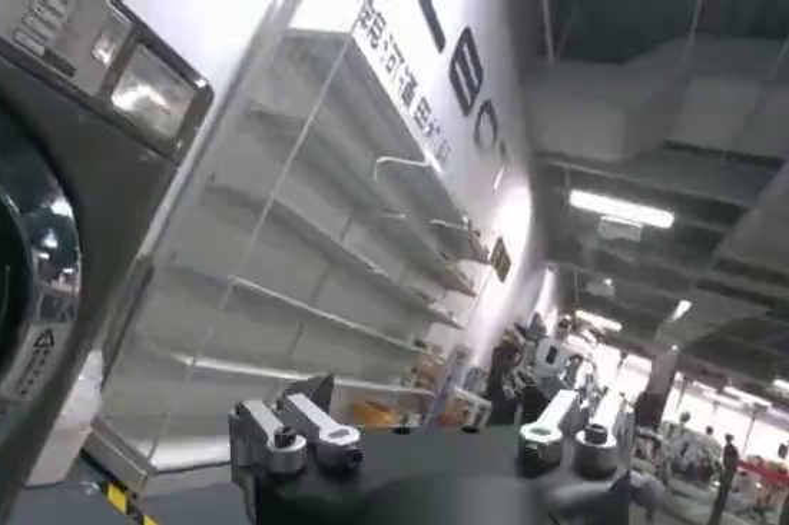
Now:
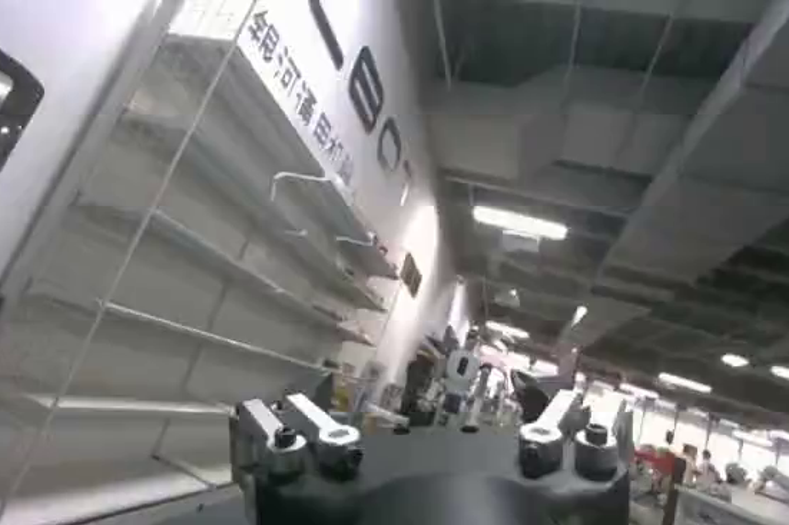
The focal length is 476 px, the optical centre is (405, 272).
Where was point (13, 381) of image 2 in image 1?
[158, 340]
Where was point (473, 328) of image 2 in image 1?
[564, 317]
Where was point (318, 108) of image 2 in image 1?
[419, 91]
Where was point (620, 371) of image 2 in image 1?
[727, 373]
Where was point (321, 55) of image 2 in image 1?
[425, 38]
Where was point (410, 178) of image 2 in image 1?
[505, 160]
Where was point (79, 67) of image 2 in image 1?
[215, 64]
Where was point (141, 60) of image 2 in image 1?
[265, 54]
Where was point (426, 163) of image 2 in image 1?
[521, 145]
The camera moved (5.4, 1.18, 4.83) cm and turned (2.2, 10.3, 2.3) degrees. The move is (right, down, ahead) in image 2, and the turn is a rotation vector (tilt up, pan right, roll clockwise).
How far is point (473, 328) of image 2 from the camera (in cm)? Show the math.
Same point in image 1: (564, 317)
Lens distortion: small
With the camera's turn undone = (564, 317) rotated by (-2.2, -10.3, -2.3) degrees = (476, 329)
Shift in x = 476 - 473 = 3 px, too small to triangulate
Estimated depth ~ 864.2 cm
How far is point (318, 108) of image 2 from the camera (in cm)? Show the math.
Same point in image 1: (419, 91)
Lens distortion: small
With the camera's turn undone = (419, 91) rotated by (-2.2, -10.3, -2.3) degrees = (326, 111)
Shift in x = 326 - 318 = 8 px, too small to triangulate
Estimated depth ~ 325.1 cm
